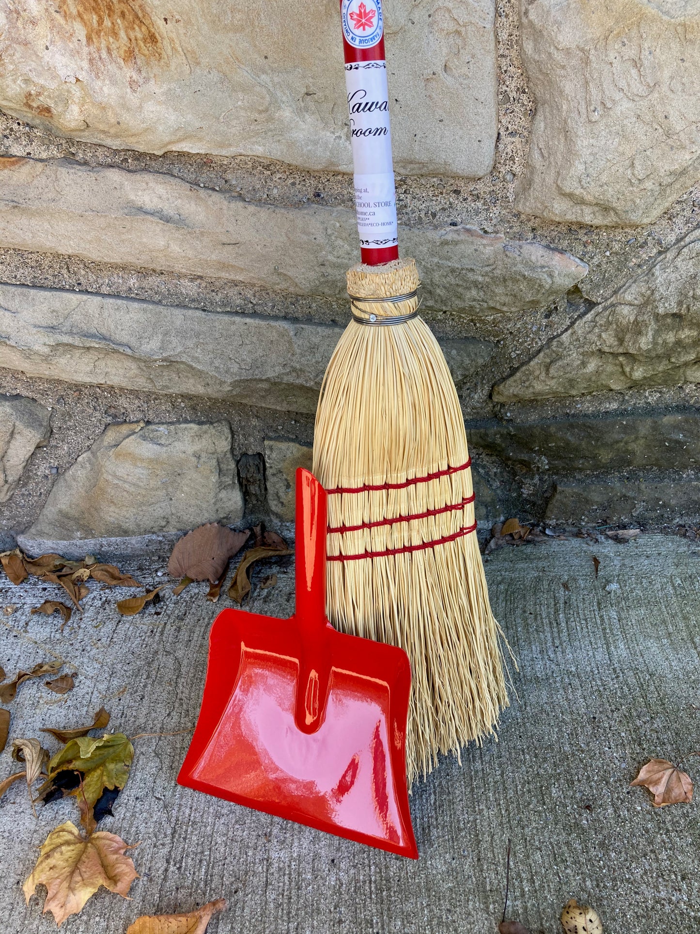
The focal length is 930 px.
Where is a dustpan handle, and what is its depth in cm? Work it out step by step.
Position in the image: (310, 551)
Endpoints: (308, 471), (314, 629)
Span in the image = √((314 − 308)² + (629 − 471)²) = 158 px
True span ≈ 10.4 cm
Depth = focal length × true span / span in the image = 930 × 10.4 / 158 = 61.2 cm
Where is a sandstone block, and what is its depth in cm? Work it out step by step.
Position in the image: (145, 483)
Endpoints: (25, 533), (234, 462)
Span in the image = √((234 − 25)² + (533 − 462)²) = 221 px
True span ≈ 19.1 cm
Depth = focal length × true span / span in the image = 930 × 19.1 / 221 = 80.4 cm
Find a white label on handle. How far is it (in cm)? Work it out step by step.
Position in the image: (371, 153)
Endpoints: (364, 62), (379, 246)
Span in the image = √((379 − 364)² + (246 − 62)²) = 185 px
True span ≈ 11.4 cm
Depth = focal length × true span / span in the image = 930 × 11.4 / 185 = 57.3 cm
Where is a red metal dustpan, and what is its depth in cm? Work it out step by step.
Position in the image: (306, 713)
Endpoints: (298, 472), (334, 833)
Span in the image = √((334 − 298)² + (833 − 472)²) = 363 px
True span ≈ 24.5 cm
Depth = focal length × true span / span in the image = 930 × 24.5 / 363 = 62.8 cm
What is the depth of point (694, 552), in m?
0.79
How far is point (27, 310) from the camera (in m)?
0.73
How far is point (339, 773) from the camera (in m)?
0.62
